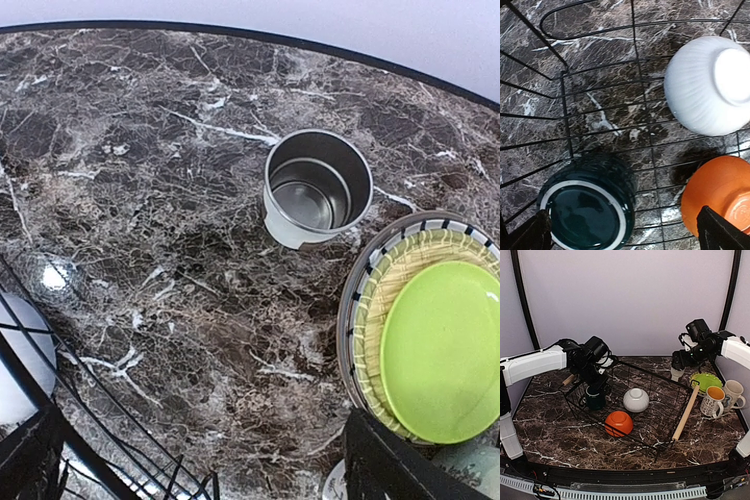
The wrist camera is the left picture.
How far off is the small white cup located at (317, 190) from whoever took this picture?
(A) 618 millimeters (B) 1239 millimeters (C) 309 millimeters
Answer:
(C) 309 millimeters
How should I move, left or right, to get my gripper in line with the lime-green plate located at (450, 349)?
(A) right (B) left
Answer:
(A) right
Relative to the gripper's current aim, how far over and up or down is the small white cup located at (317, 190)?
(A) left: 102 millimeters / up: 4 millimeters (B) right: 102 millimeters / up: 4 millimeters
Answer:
(B) right: 102 millimeters / up: 4 millimeters
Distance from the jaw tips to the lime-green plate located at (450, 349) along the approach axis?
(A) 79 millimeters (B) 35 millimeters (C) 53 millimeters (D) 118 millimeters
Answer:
(D) 118 millimeters
